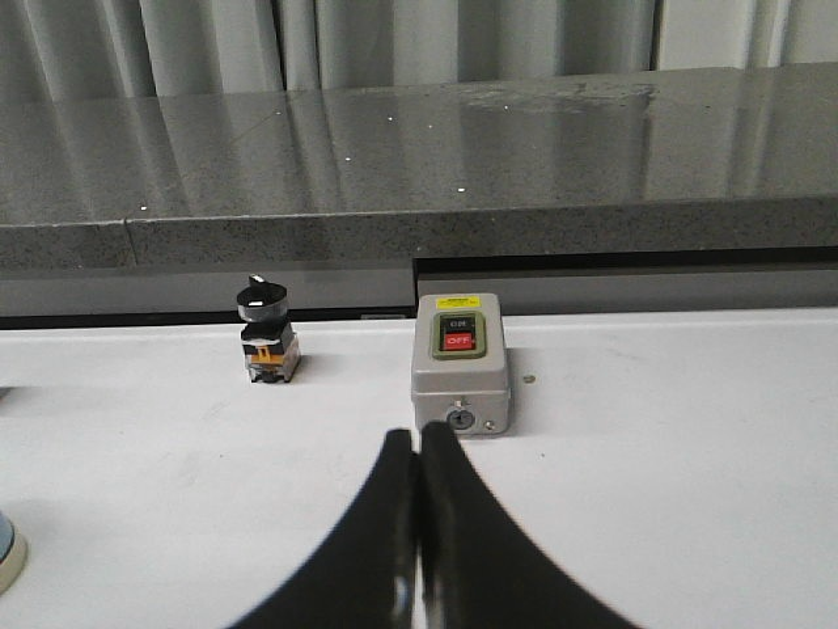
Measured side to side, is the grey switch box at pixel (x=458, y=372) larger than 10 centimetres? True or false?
false

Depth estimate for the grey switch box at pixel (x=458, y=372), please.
I'd estimate 0.374 metres.

